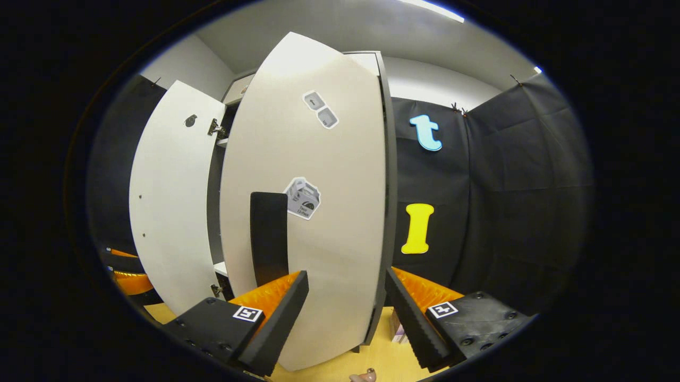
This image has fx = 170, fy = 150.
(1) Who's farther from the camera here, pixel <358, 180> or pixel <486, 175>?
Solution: Pixel <486, 175>.
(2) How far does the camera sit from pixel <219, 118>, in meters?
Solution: Roughly 0.383m.
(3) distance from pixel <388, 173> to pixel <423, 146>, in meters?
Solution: Roughly 0.794m.
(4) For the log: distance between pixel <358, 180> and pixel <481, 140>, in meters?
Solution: Roughly 1.047m.
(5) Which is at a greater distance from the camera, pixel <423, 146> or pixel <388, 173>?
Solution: Pixel <423, 146>.
